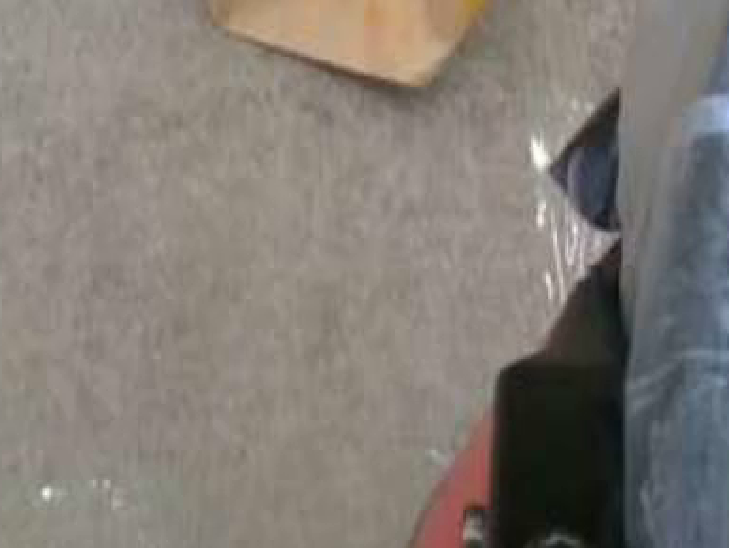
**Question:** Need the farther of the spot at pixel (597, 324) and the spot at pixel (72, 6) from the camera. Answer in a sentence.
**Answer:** That's the spot at pixel (72, 6).

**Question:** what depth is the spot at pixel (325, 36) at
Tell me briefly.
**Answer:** Somewhere near 49.4 cm.

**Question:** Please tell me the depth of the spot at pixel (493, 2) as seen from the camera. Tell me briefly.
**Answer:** Depth: 53.1 cm.

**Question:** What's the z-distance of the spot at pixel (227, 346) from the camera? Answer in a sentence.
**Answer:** The depth is 44.5 cm.

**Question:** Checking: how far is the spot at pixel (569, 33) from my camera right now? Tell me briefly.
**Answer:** Close to 52.9 cm.

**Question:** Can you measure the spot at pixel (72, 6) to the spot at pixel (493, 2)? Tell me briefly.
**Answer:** Roughly 21.9 cm in a straight line.

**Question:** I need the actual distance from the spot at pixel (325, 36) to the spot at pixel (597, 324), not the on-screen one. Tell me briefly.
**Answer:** 38.6 cm

